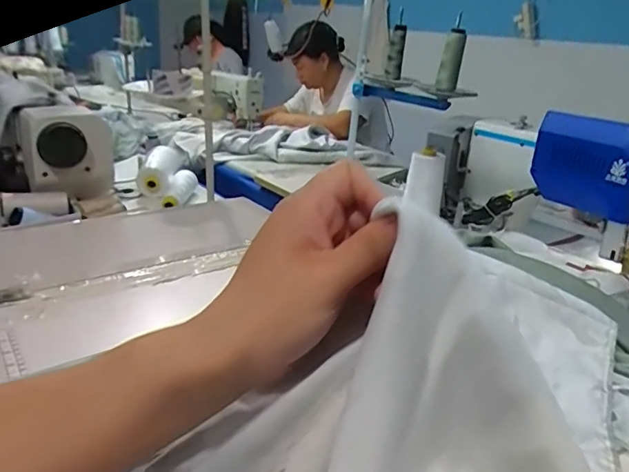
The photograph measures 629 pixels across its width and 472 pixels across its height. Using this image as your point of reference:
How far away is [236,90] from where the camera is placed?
7.652 ft

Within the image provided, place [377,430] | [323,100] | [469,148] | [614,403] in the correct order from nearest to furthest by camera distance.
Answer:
[377,430] → [614,403] → [469,148] → [323,100]

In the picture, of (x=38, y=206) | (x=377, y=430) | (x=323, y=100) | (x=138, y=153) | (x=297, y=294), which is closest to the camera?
(x=377, y=430)

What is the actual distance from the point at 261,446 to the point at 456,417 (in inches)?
3.66

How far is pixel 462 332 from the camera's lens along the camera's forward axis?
0.721ft

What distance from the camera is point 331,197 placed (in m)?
0.250

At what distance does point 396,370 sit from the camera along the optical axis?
0.209 metres

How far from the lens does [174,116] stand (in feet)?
7.517

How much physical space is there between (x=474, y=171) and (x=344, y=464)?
3.729 feet

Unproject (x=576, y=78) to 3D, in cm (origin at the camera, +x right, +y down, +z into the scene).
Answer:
(94.2, -56.7, 181.4)

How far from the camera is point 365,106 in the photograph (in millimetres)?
2150

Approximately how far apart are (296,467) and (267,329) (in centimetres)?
5.7

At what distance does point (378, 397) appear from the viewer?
0.666 ft

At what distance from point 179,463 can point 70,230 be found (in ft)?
2.336

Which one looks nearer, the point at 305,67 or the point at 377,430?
the point at 377,430

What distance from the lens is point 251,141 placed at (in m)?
1.784

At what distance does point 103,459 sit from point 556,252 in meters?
1.034

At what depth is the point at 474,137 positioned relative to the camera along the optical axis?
1194 mm

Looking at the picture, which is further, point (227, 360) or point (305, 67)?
point (305, 67)

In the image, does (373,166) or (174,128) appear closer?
(373,166)

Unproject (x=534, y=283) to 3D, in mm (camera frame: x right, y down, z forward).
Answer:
(277, 61, 636)

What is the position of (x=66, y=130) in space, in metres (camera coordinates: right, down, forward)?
(-0.446, -0.190, 0.907)

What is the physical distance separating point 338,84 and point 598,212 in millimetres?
1735
